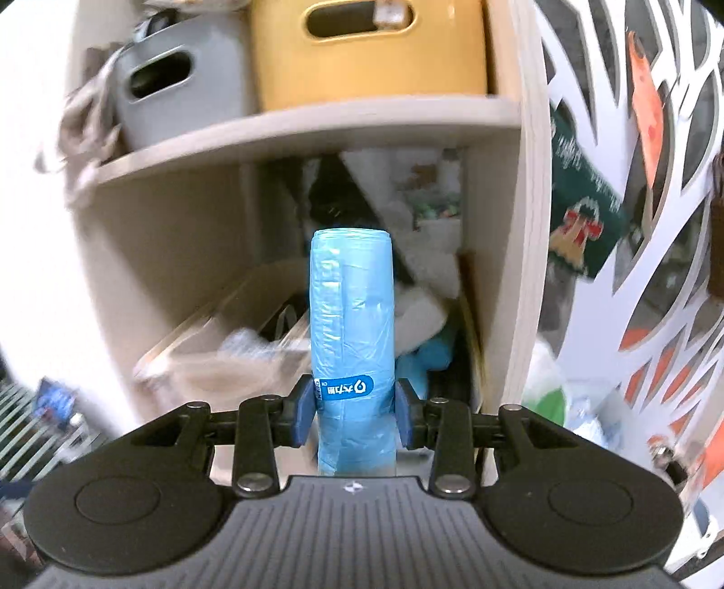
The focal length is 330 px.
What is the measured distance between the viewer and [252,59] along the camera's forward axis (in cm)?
22.0

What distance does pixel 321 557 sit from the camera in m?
0.039

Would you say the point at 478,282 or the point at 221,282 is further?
the point at 221,282

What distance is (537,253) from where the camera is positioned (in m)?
0.176

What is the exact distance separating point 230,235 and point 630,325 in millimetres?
751

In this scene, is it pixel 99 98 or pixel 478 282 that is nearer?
pixel 99 98

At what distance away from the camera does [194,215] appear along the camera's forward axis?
1.464ft

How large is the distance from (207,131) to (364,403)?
0.200 metres

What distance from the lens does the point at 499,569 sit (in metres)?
0.035

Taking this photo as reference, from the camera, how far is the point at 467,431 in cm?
7.3

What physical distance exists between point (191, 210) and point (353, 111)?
35.6 cm

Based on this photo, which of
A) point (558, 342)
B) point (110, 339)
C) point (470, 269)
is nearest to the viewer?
point (110, 339)

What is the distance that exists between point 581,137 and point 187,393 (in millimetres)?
618

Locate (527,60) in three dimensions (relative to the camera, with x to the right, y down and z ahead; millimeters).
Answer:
(99, -137, 134)

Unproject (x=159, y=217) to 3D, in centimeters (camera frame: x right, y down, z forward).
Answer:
(-24.8, -11.2, 37.3)

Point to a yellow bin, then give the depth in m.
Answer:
[367, 50], 0.186 m

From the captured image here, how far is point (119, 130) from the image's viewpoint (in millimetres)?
230

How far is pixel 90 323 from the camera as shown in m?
0.297
